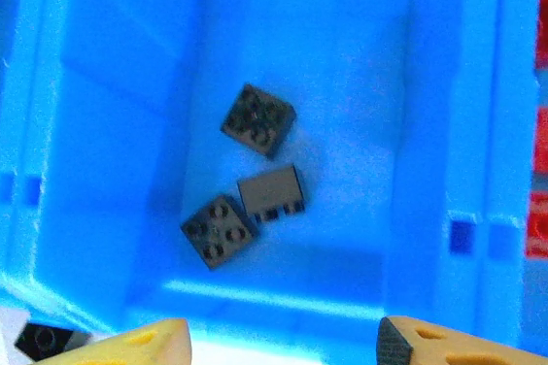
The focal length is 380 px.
true width of the small black cube-like plastic brick at (259,119) = 34 mm
Euclidean distance the small black cube-like plastic brick at (259,119) to the blue tray at (397,57) = 88 mm
